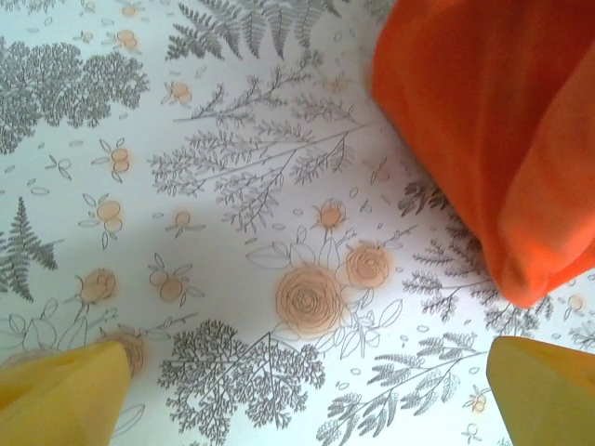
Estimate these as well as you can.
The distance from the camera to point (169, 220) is 0.214 metres.
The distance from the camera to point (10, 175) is 0.211 metres.
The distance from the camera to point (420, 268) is 0.224 metres.
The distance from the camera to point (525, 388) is 0.080 metres.
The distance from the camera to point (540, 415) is 0.075 metres.
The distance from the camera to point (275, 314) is 0.204 metres.
